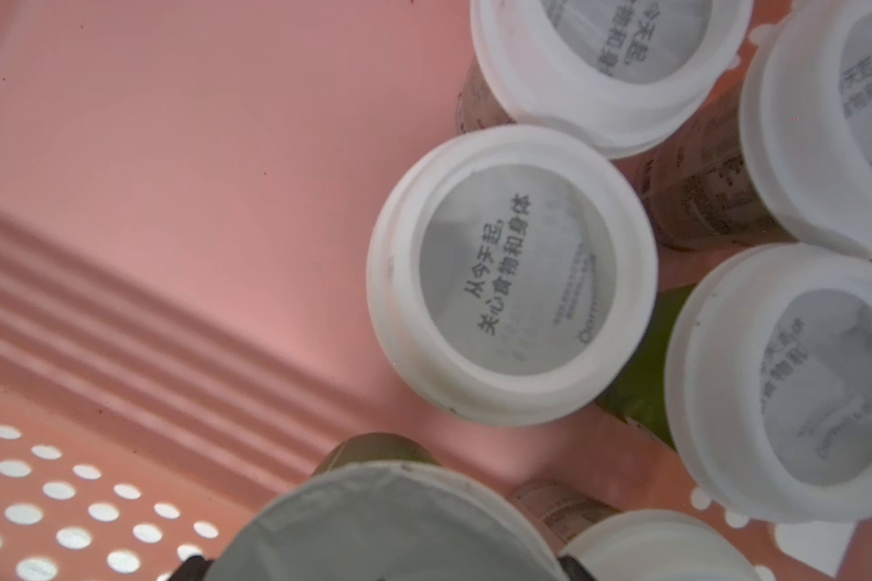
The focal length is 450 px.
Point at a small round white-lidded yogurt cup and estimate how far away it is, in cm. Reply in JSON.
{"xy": [514, 245], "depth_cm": 11.4}
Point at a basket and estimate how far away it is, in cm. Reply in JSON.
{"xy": [69, 141], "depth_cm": 17.5}
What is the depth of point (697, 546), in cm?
11.7
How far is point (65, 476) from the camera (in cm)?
14.7
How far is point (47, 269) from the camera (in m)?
0.175
